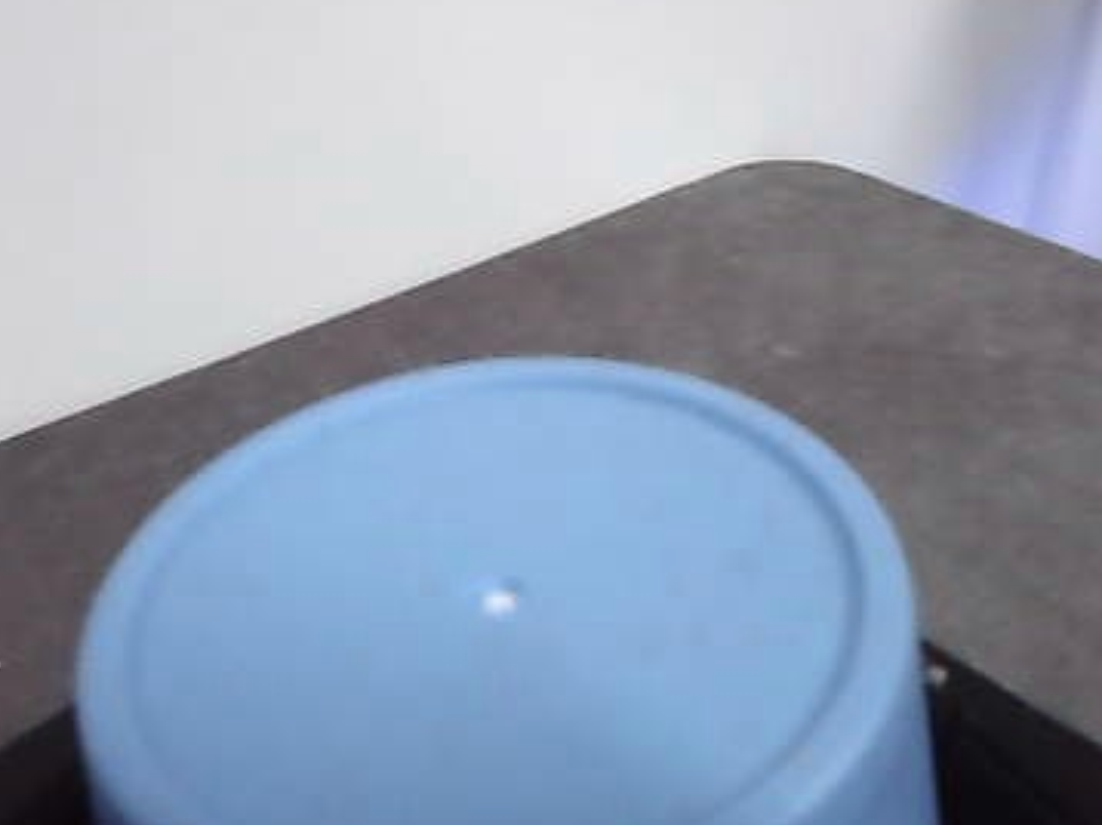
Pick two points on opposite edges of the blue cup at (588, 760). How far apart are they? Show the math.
Physical size ≈ 5.0 cm
Edge pixels: (96, 805), (924, 730)
Size in the image = sqrt((924 - 96)^2 + (805 - 730)^2) = 831 px
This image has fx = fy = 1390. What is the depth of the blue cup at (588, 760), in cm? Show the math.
Distance = focal length * physical size / size in the image = 1390 * 5.0 / 831 = 8.4 cm
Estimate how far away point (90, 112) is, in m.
0.586
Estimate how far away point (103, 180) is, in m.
0.601
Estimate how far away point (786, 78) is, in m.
0.855
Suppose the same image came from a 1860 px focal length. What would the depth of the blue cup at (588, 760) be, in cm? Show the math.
Distance = focal length * physical size / size in the image = 1860 * 5.0 / 831 = 11.2 cm
